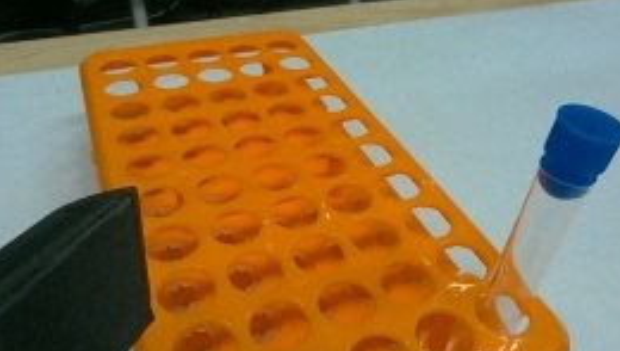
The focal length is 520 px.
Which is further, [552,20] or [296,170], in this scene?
[552,20]

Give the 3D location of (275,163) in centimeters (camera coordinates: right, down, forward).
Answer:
(-1.4, -0.5, 21.9)

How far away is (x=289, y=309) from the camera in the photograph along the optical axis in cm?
16.4

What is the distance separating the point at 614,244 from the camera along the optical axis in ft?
0.841

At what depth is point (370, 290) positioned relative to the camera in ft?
0.551

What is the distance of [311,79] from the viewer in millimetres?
307

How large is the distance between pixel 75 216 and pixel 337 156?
0.154 meters

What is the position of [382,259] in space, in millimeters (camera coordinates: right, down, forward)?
(26, 29, 179)

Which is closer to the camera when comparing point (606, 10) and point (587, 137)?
point (587, 137)

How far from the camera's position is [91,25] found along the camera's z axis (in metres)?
1.893

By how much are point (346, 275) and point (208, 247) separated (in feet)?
0.160

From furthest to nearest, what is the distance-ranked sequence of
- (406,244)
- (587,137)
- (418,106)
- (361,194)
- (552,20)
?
(552,20) > (418,106) > (361,194) > (406,244) > (587,137)

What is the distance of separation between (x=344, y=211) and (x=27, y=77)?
26.6 cm

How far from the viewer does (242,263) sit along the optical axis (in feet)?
0.585

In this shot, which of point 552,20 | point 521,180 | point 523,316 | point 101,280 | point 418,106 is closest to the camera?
point 101,280

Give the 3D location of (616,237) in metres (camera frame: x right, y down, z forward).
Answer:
(0.162, 0.033, 0.261)

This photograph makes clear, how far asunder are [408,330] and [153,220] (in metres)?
0.098

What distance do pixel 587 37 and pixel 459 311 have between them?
41.3cm

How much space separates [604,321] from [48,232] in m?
0.228

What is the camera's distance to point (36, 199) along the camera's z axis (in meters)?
0.266

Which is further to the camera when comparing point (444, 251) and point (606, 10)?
point (606, 10)

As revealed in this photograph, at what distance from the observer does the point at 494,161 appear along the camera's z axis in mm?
309

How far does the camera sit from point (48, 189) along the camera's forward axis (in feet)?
0.896
